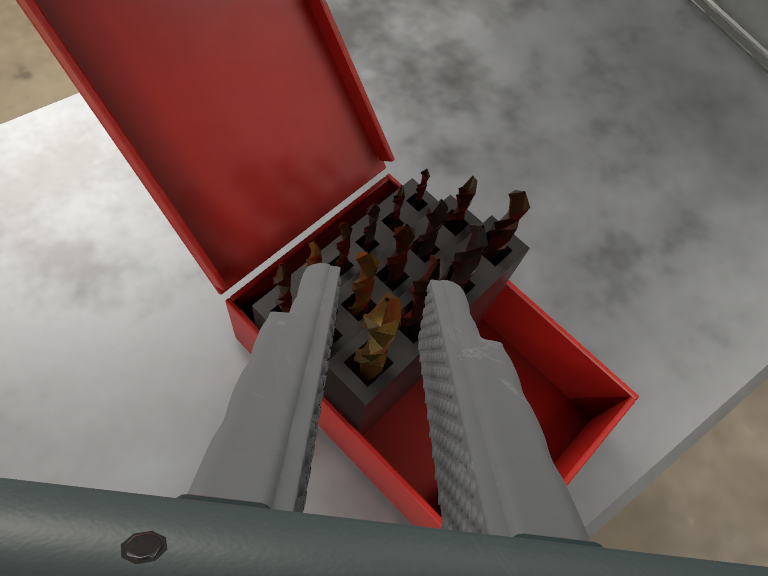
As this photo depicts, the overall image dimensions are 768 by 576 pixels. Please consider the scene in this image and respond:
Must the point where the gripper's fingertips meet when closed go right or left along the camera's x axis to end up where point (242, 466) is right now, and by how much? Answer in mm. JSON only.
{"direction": "left", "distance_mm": 21}

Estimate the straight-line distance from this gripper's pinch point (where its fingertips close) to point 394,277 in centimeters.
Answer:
7.6

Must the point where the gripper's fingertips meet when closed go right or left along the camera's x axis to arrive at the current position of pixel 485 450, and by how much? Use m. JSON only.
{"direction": "right", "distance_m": 0.020}

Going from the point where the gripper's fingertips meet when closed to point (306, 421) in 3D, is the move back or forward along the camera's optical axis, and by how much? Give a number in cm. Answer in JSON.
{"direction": "back", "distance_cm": 9.3}

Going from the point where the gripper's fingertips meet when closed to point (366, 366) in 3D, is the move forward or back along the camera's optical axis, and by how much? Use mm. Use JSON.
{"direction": "forward", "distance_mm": 49}

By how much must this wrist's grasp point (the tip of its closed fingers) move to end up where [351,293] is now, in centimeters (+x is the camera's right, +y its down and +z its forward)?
(-1.3, -0.4, 7.5)

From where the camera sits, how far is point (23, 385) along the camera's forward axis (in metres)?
0.33

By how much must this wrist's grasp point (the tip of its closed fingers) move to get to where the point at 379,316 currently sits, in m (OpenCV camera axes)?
(0.000, 0.003, -0.004)

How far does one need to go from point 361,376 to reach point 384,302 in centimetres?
7.2

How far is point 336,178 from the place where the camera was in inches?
12.99

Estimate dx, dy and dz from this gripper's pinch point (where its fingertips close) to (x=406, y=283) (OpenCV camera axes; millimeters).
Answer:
(12, -8, 80)

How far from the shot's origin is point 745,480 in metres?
1.34

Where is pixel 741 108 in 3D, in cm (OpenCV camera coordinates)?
(27.1, -13.6, 47.6)

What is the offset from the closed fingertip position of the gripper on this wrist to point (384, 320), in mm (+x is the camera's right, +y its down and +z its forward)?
(1, 5, -2)

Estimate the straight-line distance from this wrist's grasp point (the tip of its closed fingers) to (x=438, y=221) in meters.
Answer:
0.08

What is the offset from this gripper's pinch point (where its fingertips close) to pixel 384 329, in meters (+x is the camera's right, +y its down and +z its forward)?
(0.001, 0.008, 0.011)

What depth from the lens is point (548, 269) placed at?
0.40m

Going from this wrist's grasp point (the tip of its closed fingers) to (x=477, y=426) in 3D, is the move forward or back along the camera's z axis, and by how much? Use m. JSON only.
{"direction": "back", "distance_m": 0.086}
